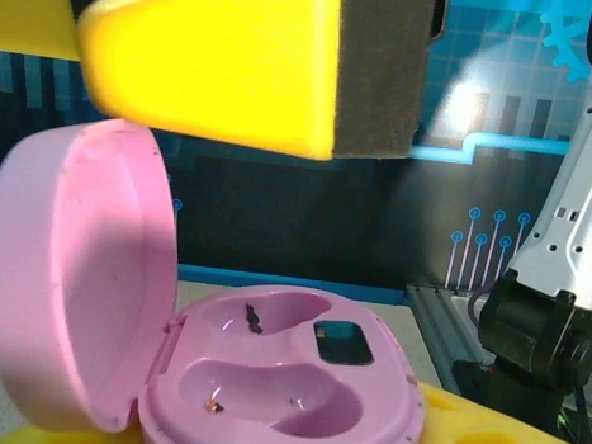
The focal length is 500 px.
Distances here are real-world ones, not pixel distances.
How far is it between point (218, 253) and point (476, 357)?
395 mm

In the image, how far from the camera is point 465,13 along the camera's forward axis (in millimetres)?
658

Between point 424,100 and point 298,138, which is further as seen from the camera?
point 424,100

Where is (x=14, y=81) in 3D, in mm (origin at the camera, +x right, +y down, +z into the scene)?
(-410, -204, 698)

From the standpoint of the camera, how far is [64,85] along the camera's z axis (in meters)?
0.70

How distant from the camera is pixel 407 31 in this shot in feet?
0.25

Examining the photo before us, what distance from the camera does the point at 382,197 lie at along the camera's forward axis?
73.2cm

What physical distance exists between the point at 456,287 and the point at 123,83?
2.500ft

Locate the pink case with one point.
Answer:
[288,431]

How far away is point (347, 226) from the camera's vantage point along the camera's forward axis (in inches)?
29.38

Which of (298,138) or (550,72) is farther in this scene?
(550,72)

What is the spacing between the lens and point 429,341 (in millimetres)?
612

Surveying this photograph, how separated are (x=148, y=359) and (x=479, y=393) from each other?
0.51m

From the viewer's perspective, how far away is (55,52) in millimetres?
159

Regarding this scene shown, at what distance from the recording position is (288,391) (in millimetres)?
66

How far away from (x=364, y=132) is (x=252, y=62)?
0.073 feet

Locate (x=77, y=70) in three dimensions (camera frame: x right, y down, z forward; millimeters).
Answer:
(-312, -217, 692)
